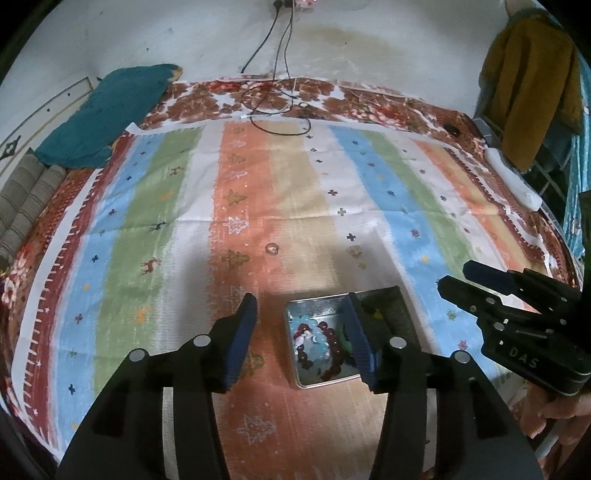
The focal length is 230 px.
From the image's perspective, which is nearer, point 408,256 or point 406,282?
point 406,282

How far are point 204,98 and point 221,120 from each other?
21.6 cm

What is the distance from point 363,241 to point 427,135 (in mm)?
759

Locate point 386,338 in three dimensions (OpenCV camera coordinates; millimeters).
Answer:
(34, 37, 79)

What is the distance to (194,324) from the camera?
0.247 meters

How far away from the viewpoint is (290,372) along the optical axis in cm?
23.3

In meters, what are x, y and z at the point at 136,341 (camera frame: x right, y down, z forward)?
(-0.210, 0.126, 0.216)

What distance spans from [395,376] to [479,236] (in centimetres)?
56.8

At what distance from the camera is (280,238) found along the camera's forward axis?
1.172 ft

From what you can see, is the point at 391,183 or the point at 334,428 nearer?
the point at 334,428

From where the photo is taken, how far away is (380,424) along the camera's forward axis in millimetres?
192

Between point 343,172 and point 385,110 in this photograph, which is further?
point 385,110

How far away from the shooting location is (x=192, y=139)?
1.675 ft

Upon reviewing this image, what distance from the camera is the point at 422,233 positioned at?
407mm

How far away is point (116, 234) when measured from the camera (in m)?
0.311

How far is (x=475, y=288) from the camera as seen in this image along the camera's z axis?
121 mm

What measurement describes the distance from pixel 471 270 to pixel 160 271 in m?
0.379

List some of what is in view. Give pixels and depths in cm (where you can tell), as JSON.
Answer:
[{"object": "small ring", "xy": [272, 248]}, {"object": "teal pillow", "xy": [107, 114]}, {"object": "striped bolster", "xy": [26, 206]}, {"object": "striped cloth", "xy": [258, 184], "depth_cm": 42.9}, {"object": "metal tin", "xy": [313, 373], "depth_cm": 23.4}, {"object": "mustard garment", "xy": [528, 85]}]
